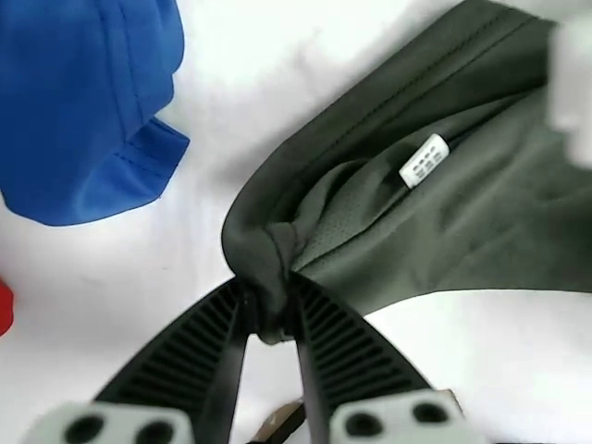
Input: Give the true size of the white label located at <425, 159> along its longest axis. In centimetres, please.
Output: 1.9 centimetres.
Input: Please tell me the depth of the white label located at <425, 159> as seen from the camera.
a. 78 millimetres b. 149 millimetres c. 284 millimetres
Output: b.
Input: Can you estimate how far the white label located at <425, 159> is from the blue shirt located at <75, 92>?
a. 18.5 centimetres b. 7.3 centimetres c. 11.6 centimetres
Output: c.
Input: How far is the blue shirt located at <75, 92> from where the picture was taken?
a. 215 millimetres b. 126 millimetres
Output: b.
